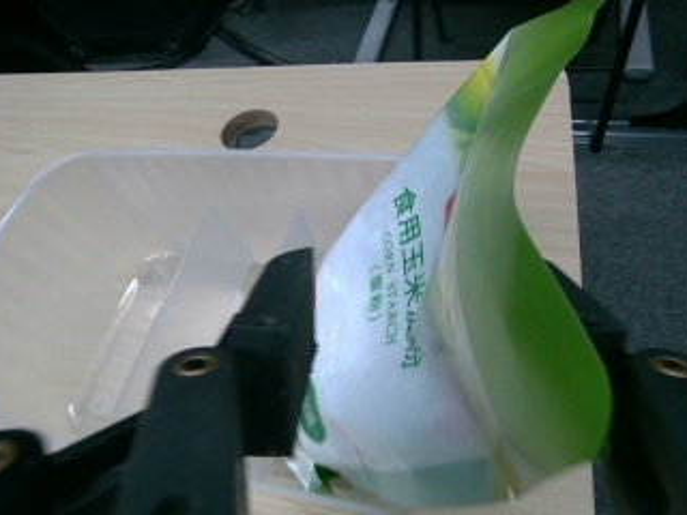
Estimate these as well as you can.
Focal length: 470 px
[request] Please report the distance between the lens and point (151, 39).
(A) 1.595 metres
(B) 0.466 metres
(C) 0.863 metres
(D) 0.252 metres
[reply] A
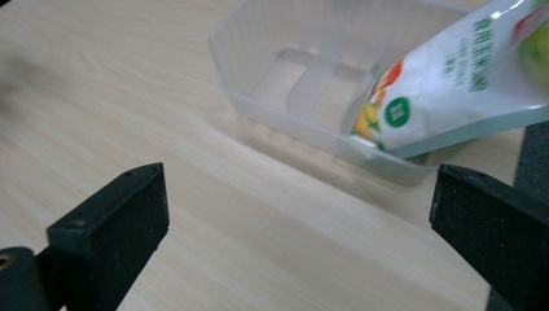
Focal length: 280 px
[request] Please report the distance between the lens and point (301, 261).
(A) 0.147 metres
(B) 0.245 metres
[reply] B
